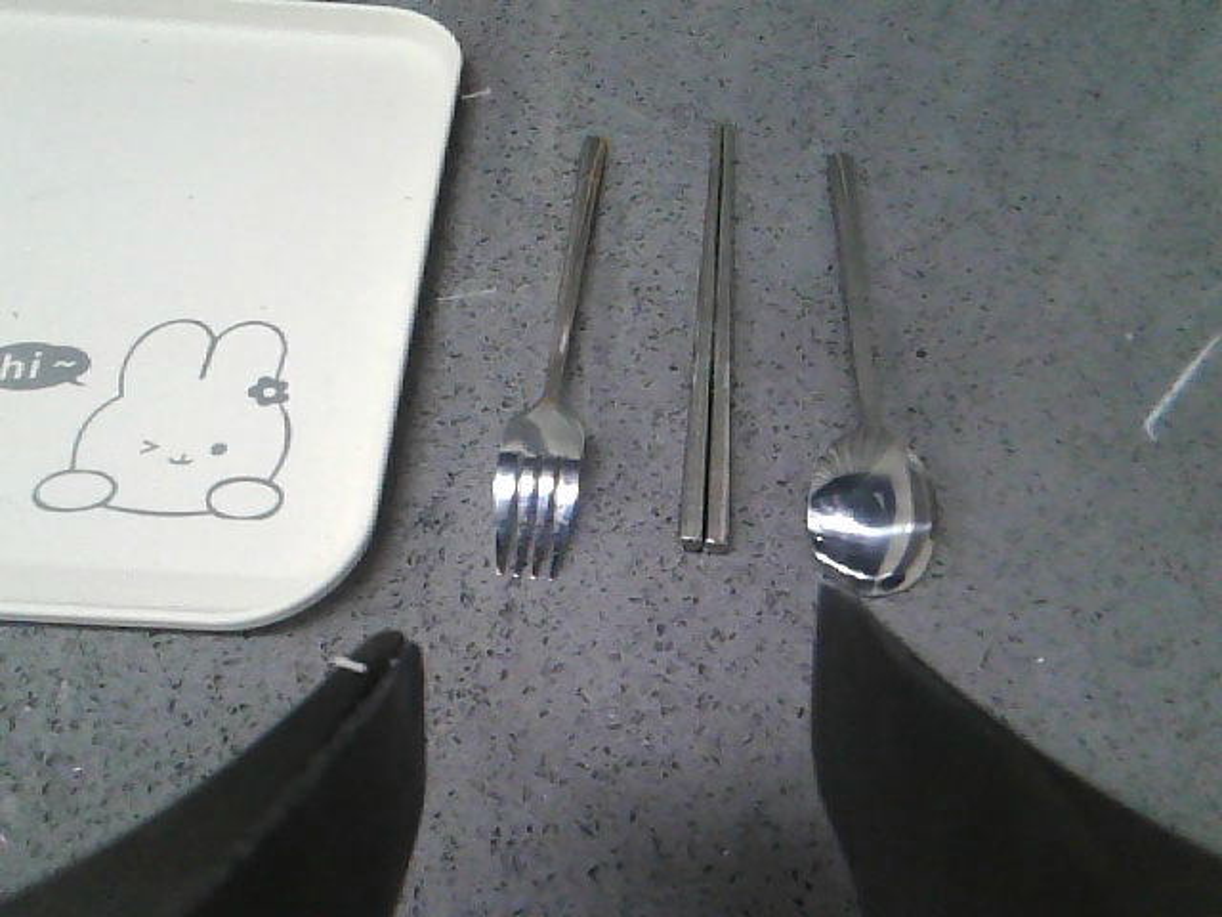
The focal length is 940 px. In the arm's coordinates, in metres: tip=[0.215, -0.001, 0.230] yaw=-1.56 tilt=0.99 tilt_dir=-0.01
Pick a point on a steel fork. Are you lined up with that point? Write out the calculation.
Steel fork: pixel (554, 383)
Spot straight below the gripper: (619, 892)
Error right in the picture: about -0.016 m
Error up in the picture: about 0.141 m
Picture right, in the arm's axes = (cos(yaw), sin(yaw)) = (cos(-1.56), sin(-1.56)) = (0.011, -1.000)
Picture up, in the arm's axes = (-sin(yaw), cos(yaw)) = (1.000, 0.011)
Move = error right * picture right + error up * picture up = -0.016 * (0.011, -1.000) + 0.141 * (1.000, 0.011) = (0.141, 0.018) m
Goal = tip + move = (0.215, -0.001) + (0.141, 0.018) = (0.356, 0.017) m
Length of the move = sqrt(0.141^2 + 0.018^2) = 0.142 m
Lined up (within 0.02 m)? 0.142 >= 0.02, so no
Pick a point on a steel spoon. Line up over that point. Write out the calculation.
Steel spoon: pixel (869, 509)
Spot straight below the gripper: (619, 892)
Error right in the picture: about 0.074 m
Error up in the picture: about 0.098 m
Picture right, in the arm's axes = (cos(yaw), sin(yaw)) = (cos(-1.56), sin(-1.56)) = (0.011, -1.000)
Picture up, in the arm's axes = (-sin(yaw), cos(yaw)) = (1.000, 0.011)
Move = error right * picture right + error up * picture up = 0.074 * (0.011, -1.000) + 0.098 * (1.000, 0.011) = (0.099, -0.073) m
Goal = tip + move = (0.215, -0.001) + (0.099, -0.073) = (0.314, -0.074) m
Length of the move = sqrt(0.099^2 + (-0.073)^2) = 0.123 m
Lined up before moving (within 0.02 m)? 0.123 >= 0.02, so no
